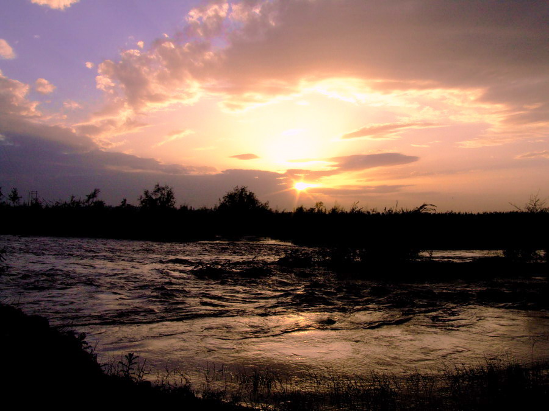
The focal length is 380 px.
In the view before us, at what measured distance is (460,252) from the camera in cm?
2189

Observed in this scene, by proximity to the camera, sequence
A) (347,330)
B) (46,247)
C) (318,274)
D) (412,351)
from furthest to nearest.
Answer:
(46,247)
(318,274)
(347,330)
(412,351)

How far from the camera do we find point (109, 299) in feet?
29.7

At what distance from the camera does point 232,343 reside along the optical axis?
6.26 meters

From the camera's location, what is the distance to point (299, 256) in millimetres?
16453

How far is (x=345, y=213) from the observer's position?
27297 mm

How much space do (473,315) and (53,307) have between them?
8.93m

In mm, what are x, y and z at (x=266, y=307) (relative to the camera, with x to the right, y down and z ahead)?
(-190, 2370, 8891)

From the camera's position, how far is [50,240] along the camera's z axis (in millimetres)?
23578

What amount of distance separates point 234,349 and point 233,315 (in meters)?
2.18

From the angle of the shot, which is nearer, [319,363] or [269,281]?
[319,363]

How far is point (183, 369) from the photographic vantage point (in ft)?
16.7

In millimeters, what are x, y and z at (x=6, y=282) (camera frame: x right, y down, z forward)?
(-7245, 2077, 10391)

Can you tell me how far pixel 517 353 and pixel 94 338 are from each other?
21.7 feet

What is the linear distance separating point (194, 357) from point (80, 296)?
5014 mm

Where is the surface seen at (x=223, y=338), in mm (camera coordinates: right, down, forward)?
(-865, 2259, 6531)

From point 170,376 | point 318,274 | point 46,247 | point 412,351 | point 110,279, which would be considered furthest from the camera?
point 46,247

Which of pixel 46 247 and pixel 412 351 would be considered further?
pixel 46 247

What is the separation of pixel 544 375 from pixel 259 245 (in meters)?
19.4

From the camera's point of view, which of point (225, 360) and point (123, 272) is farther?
point (123, 272)

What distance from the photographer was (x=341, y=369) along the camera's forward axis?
522cm

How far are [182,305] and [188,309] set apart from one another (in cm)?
42

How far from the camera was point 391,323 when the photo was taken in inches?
301
